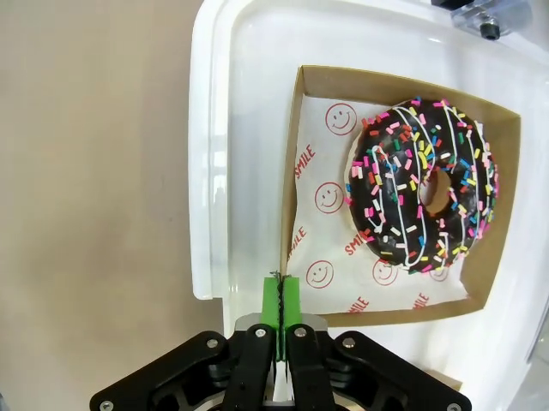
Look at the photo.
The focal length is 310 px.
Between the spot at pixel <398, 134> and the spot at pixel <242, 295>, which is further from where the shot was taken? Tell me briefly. the spot at pixel <242, 295>
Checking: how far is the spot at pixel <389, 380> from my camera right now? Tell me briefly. Maybe 3.1 in.
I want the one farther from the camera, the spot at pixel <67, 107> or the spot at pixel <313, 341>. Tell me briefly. Farther: the spot at pixel <67, 107>
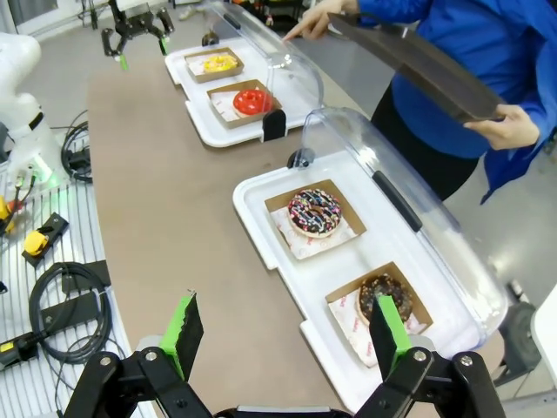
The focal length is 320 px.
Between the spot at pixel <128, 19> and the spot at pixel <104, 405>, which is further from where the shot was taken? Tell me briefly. the spot at pixel <128, 19>
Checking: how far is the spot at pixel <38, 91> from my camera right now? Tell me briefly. Maybe 81.9 in.
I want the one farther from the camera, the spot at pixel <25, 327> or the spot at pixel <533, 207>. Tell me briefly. Farther: the spot at pixel <533, 207>
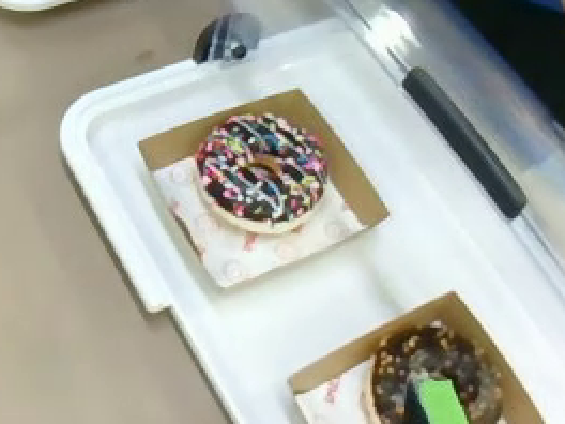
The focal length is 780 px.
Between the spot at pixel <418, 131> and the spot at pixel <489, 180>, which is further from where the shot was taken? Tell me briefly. the spot at pixel <418, 131>
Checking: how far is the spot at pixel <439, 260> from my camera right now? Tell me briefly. Maybe 22.8 in.
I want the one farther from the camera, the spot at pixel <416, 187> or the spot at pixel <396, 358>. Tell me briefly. Farther: the spot at pixel <416, 187>
